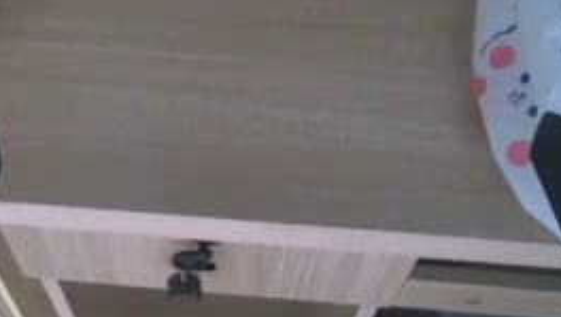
(1) Depth to pixel [234, 96], please.
Options: 241 mm | 474 mm | 123 mm
Solution: 474 mm
(2) Not the pixel distance, the real one: how far is pixel [234, 96] from pixel [423, 213]?
Options: 144 mm | 219 mm | 333 mm
Solution: 144 mm
(3) Are the camera and pixel [455, 237] separated by more than 210 mm?
Options: Yes | No
Solution: Yes
(4) Can you tell how far pixel [113, 271] is from the camera?
Options: 515 mm | 857 mm
Solution: 515 mm
(5) Which sits further from the lens, pixel [94, 301] or pixel [519, 35]?
Options: pixel [94, 301] | pixel [519, 35]
Solution: pixel [94, 301]
(6) In three-dimensional space, how far apart are pixel [249, 11] and pixel [519, 35]?
Options: 187 mm | 307 mm
Solution: 187 mm
(7) I'm wondering how far pixel [455, 237] is from pixel [94, 301].
Options: 1184 mm | 730 mm | 1920 mm | 450 mm
Solution: 450 mm
